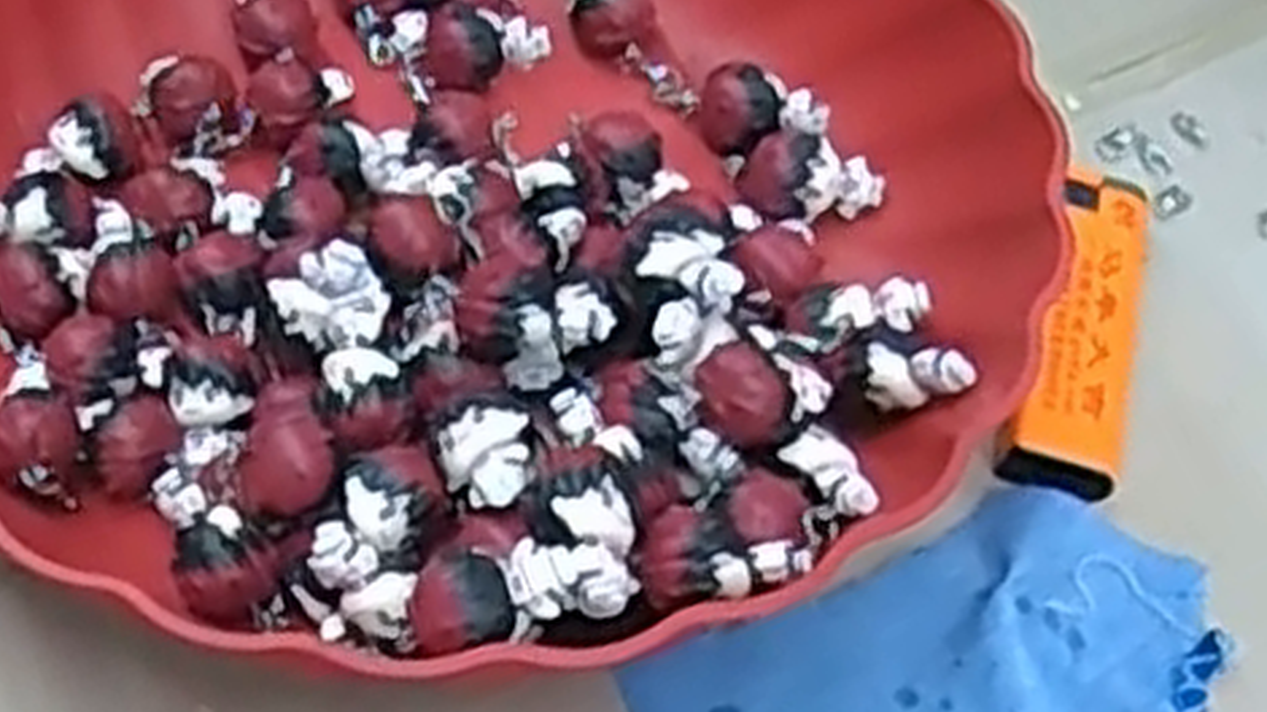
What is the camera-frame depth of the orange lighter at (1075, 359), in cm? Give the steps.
Edges: (1127, 183), (1052, 489)
Physical size across the line of sight ~ 6.7 cm
Apparent size = sqrt((1127 - 1052)**2 + (489 - 183)**2) = 315 px
Focal length ~ 1720 px
Depth = focal length * physical size / apparent size = 1720 * 6.7 / 315 = 36.6 cm
